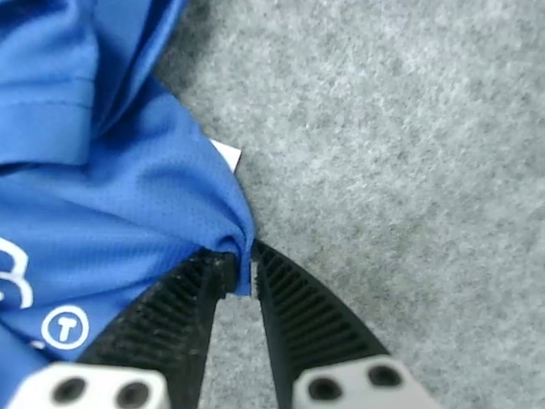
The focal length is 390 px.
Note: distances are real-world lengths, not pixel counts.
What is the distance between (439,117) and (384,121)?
0.016 m

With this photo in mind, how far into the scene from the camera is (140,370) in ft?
0.257

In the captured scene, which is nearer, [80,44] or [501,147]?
[80,44]

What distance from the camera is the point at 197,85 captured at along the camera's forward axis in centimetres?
11.3

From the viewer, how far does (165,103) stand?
0.354ft

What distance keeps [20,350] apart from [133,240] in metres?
0.054

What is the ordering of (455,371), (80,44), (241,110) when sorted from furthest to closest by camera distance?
1. (455,371)
2. (241,110)
3. (80,44)

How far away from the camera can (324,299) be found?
100 millimetres

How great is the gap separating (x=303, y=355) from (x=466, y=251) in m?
0.076

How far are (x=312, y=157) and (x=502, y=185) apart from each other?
0.061 metres

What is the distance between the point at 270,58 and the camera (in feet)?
0.363

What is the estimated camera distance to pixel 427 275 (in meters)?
0.133

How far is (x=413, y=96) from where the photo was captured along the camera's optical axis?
11.5cm

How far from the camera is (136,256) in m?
0.121

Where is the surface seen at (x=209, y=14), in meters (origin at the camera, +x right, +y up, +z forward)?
(-0.017, 0.053, 0.107)

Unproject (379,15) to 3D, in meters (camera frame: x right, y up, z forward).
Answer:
(0.030, 0.053, 0.108)

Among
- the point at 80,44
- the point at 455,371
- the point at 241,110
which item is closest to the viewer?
the point at 80,44

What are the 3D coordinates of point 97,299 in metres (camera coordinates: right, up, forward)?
(-0.056, -0.030, 0.123)

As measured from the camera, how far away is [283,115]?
11.6 centimetres

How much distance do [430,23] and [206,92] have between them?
6.6 centimetres

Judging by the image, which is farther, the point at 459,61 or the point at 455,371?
the point at 455,371

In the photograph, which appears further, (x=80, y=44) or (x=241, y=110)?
(x=241, y=110)
